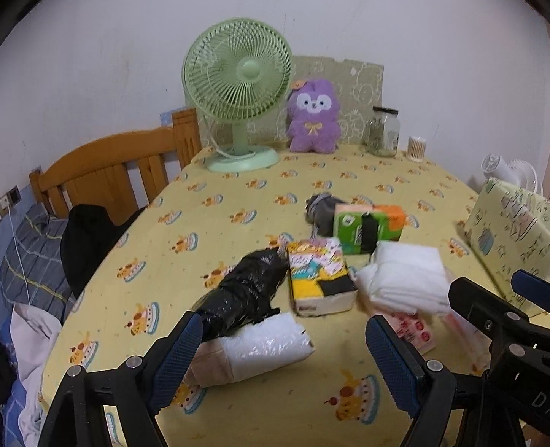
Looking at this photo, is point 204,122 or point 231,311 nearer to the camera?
point 231,311

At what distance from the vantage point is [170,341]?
77 millimetres

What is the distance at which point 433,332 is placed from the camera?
0.485ft

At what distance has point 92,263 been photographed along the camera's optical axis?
0.530 meters

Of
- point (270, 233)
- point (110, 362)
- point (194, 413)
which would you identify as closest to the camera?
point (194, 413)

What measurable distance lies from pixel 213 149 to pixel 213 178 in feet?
0.818

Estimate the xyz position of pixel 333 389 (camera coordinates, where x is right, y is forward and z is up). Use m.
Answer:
(0.038, 0.123, -0.108)

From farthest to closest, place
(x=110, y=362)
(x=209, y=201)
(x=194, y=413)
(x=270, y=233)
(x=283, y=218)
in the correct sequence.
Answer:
(x=209, y=201) > (x=283, y=218) > (x=270, y=233) > (x=110, y=362) > (x=194, y=413)

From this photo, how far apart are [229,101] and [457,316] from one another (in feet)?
1.438

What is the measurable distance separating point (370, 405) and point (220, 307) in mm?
120

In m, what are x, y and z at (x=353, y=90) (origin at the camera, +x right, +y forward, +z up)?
(0.227, 0.590, 0.402)

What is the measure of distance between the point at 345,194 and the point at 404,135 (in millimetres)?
479

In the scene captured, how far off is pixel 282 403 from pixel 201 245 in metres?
0.200

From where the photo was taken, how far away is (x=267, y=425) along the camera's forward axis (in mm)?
104

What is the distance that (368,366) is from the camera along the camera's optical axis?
134mm

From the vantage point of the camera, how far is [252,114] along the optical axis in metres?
0.420

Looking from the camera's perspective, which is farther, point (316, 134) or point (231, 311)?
point (316, 134)

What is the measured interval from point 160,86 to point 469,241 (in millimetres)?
833

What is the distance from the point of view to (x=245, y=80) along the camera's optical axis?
351mm

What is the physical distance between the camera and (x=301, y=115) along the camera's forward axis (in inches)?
21.99

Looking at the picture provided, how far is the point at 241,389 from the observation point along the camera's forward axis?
0.413 ft

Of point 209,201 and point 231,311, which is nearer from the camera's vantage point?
point 231,311

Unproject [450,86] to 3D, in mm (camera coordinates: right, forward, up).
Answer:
(580, 522, 494)
